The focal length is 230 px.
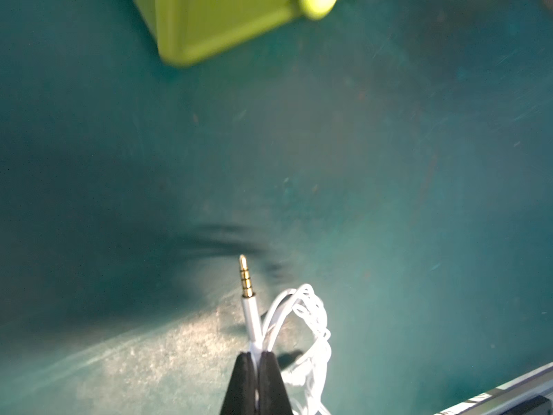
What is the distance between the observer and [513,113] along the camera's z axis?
0.297 m

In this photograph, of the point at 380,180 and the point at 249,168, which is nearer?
the point at 249,168

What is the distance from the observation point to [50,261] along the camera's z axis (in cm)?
11.5

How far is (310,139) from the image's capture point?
0.598ft

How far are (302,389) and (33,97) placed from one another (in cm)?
23.3

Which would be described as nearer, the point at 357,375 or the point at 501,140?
the point at 357,375

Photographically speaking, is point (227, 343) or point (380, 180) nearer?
point (227, 343)

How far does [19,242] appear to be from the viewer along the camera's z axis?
110 millimetres

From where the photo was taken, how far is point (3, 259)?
0.351 feet

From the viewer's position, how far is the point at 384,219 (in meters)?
0.212

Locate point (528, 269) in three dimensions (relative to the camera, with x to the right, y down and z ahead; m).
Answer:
(0.318, 0.074, 0.311)

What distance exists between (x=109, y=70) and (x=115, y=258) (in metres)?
0.101

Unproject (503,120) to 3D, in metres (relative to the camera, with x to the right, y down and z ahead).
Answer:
(0.259, -0.093, 0.289)

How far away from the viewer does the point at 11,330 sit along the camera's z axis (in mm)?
107

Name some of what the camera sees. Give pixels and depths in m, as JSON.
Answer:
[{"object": "metal rail", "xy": [525, 392], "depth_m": 0.308}]

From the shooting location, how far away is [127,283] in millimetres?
129

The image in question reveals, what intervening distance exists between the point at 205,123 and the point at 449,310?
11.33 inches

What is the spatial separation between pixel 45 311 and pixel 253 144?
0.491ft
